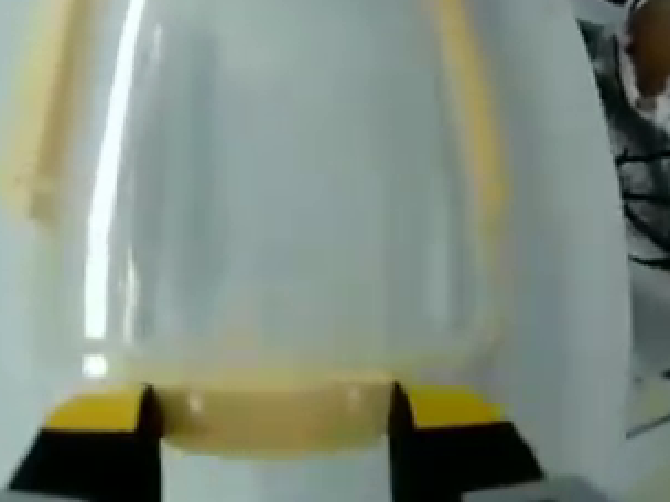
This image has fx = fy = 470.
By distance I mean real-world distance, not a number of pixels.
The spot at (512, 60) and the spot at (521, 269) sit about 12 cm from each other.
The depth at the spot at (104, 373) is 16 cm.
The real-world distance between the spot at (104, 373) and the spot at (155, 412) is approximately 8 cm.
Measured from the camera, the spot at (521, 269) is 22 cm away.
